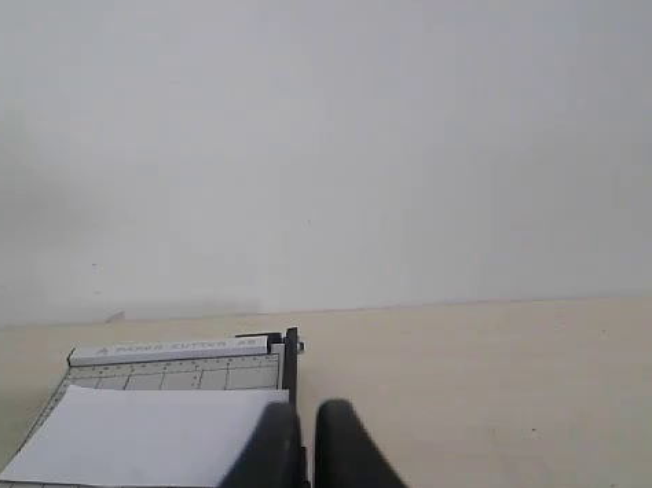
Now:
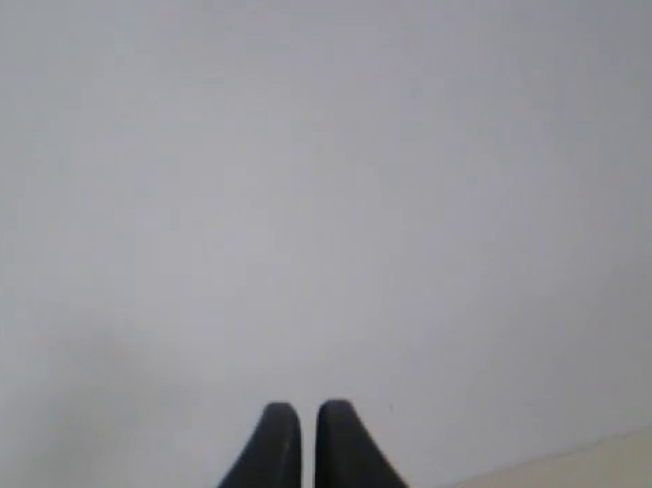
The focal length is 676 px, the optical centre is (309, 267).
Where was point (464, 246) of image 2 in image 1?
[432, 66]
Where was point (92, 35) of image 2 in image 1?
out of view
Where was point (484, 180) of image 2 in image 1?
out of view
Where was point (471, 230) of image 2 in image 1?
[444, 50]
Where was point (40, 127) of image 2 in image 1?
out of view
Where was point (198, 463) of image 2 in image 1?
[98, 226]
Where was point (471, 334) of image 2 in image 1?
[410, 163]
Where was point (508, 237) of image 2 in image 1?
[479, 68]
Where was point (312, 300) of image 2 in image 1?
[259, 82]
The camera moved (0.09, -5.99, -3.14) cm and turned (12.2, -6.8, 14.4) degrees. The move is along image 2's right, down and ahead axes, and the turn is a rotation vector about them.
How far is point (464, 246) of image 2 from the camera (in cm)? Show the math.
In image 1: (432, 66)
Lens distortion: small
Without the rotation = (432, 66) rotated by (-12.2, 6.8, -14.4) degrees = (473, 178)
Parallax in y = 178 - 246 = -68 px
Pixels from centre = 178 - 267 = -89 px
Depth = (focal length * move down - pixels from centre * move ahead) / parallax = (676 * (-5.99) - (-89) * (-3.14)) / (-68) = (-4049.24 - 279.46) / (-68) = -4328.7 / (-68) = 63.7 cm
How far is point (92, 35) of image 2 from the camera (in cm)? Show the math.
In image 1: out of view, so can't triangulate
Estimated depth ~ 61.0 cm
